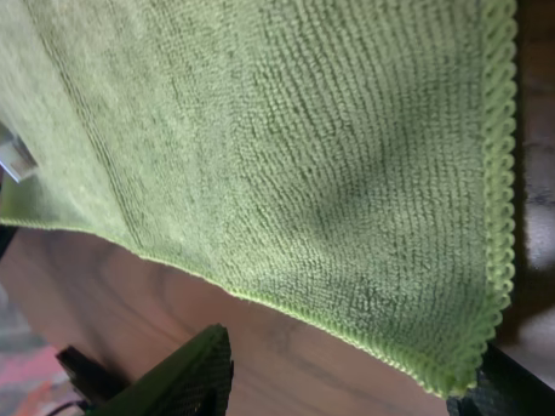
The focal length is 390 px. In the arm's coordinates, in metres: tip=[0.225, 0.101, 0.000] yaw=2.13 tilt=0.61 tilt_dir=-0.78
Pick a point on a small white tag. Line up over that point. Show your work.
Small white tag: at (11, 154)
Going straight down, the gripper lands at: (354, 329)
Error right in the picture ~ -0.235 m
Error up in the picture ~ -0.013 m (measured parallel to the ground, though from here the point appears above the landing spot)
Picture right, in the arm's axes = (cos(yaw), sin(yaw)) = (cos(2.13), sin(2.13)) = (-0.531, 0.848)
Picture up, in the arm's axes = (-sin(yaw), cos(yaw)) = (-0.848, -0.531)
Move = error right * picture right + error up * picture up = -0.235 * (-0.531, 0.848) + (-0.013) * (-0.848, -0.531) = (0.136, -0.192) m
Target = tip + move = (0.225, 0.101) + (0.136, -0.192) = (0.361, -0.091) m
Length of the move = sqrt(0.136**2 + (-0.192)**2) = 0.235 m
Already lined up (within 0.02 m)? 0.235 >= 0.02, so no
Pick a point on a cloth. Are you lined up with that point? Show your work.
Cloth: at (263, 132)
Going straight down, the gripper lands at: (354, 329)
Error right in the picture ~ -0.031 m
Error up in the picture ~ 0.045 m
Picture right, in the arm's axes = (cos(yaw), sin(yaw)) = (cos(2.13), sin(2.13)) = (-0.531, 0.848)
Picture up, in the arm's axes = (-sin(yaw), cos(yaw)) = (-0.848, -0.531)
Move = error right * picture right + error up * picture up = -0.031 * (-0.531, 0.848) + 0.045 * (-0.848, -0.531) = (-0.022, -0.050) m
Target = tip + move = (0.225, 0.101) + (-0.022, -0.050) = (0.203, 0.051) m
Length of the move = sqrt((-0.022)**2 + (-0.050)**2) = 0.055 m
Lined up (within 0.02 m)? 0.055 >= 0.02, so no
